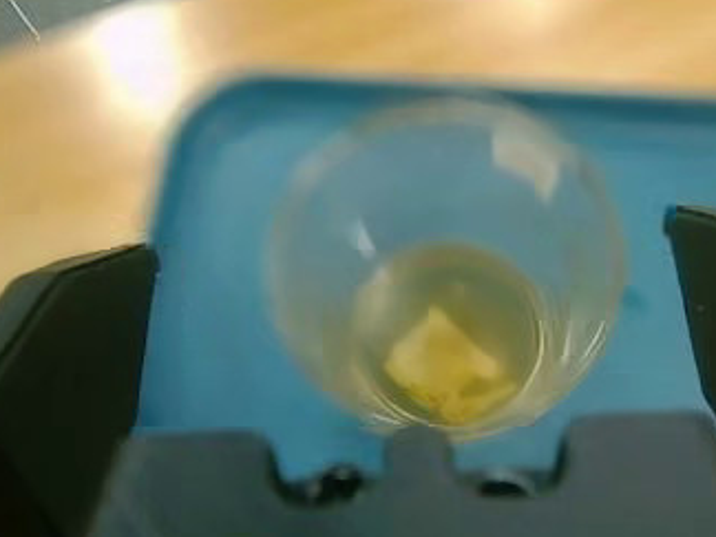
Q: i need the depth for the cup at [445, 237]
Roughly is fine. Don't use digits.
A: two hundred twenty-five millimetres
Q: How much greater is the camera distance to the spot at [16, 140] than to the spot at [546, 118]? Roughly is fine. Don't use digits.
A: thirty-six millimetres
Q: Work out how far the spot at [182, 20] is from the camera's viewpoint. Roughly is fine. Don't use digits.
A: two hundred seventy-two millimetres
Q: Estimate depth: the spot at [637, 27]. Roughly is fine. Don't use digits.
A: two hundred forty-one millimetres
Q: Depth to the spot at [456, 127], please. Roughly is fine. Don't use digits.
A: two hundred thirty-three millimetres
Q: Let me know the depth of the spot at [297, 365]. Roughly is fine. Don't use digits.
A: two hundred twenty millimetres
